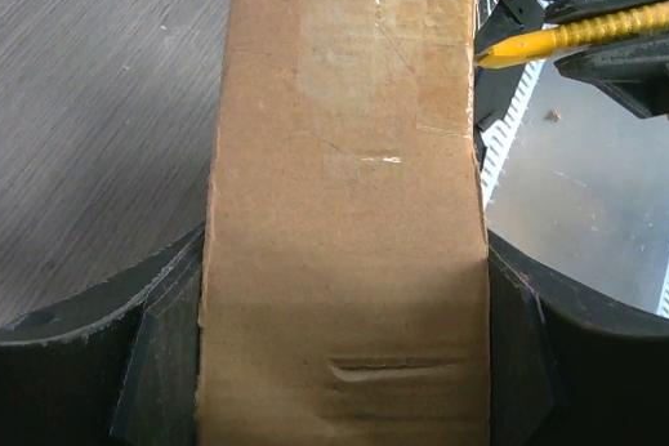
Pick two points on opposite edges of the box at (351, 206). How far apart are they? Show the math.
Physical size: about 5.7 cm
Opposite edges: (209, 206), (480, 206)
Size in pixels = 480 - 209 = 271 px
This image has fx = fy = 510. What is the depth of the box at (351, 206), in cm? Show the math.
Depth = focal length * physical size / size in pixels = 510 * 5.7 / 271 = 10.7 cm
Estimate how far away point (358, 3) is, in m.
0.11
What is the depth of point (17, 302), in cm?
25.6
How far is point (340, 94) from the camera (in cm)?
11.0
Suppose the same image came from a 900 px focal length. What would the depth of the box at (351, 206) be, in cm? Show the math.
Depth = focal length * physical size / size in pixels = 900 * 5.7 / 271 = 18.9 cm
